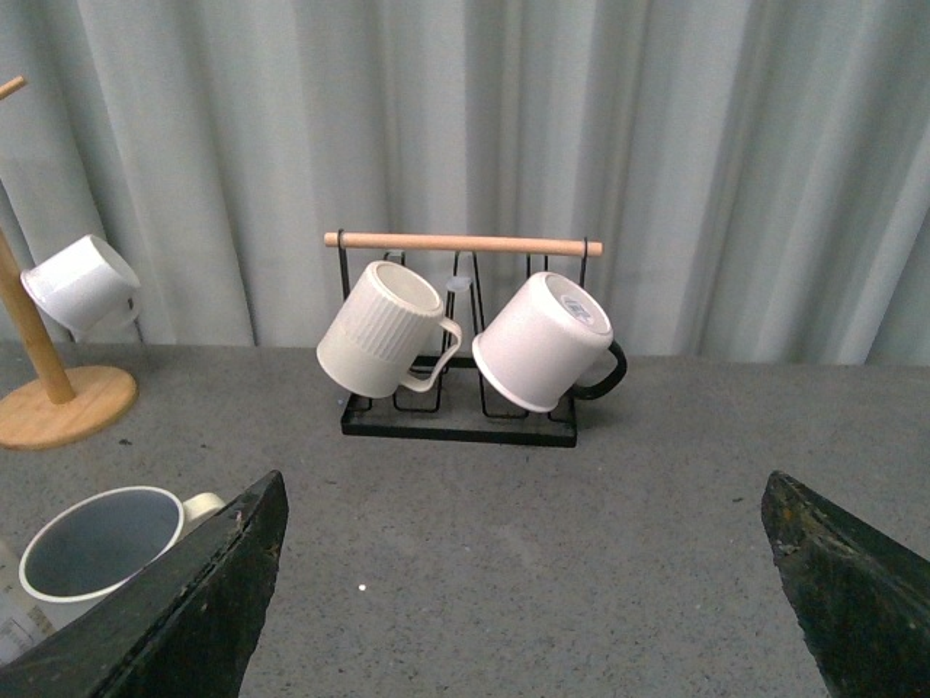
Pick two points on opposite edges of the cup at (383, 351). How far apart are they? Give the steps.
True size ≈ 11.3 cm
Endpoints: (358, 392), (427, 283)
Size in pixels = √((427 − 358)² + (392 − 283)²) = 129 px
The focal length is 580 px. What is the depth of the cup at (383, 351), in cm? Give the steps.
Distance = focal length × true size ÷ size in pixels = 580 × 11.3 ÷ 129 = 50.8 cm
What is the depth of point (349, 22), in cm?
52.7
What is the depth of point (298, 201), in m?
0.60
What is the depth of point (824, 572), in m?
0.08
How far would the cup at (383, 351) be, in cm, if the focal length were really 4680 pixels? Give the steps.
Distance = focal length × true size ÷ size in pixels = 4680 × 11.3 ÷ 129 = 410.0 cm
